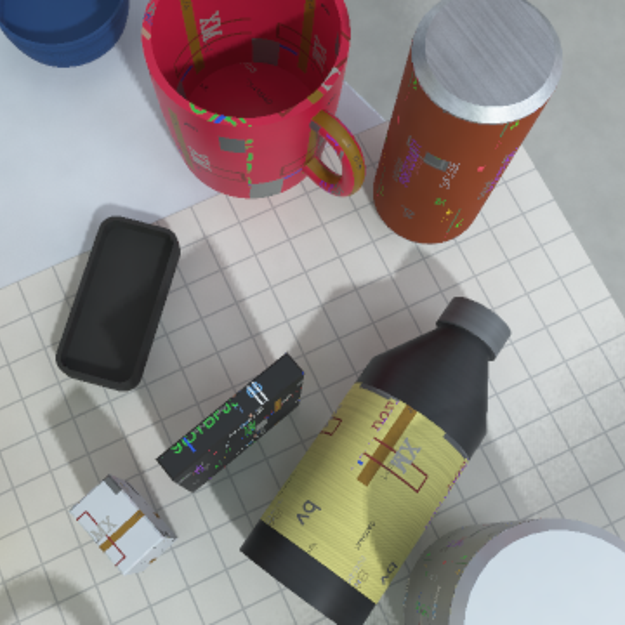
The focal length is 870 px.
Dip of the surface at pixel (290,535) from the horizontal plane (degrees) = 32°
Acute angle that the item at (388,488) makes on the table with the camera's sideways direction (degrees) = 55°
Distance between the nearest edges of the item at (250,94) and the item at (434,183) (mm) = 10 millimeters
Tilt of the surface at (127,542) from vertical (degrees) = 90°
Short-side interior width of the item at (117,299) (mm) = 35 millimeters
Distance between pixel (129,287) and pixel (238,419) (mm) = 124 millimeters
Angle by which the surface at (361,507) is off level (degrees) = 3°
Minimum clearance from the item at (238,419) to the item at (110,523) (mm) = 18 millimeters
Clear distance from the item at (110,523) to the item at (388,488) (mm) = 29 millimeters
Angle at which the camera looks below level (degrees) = 75°
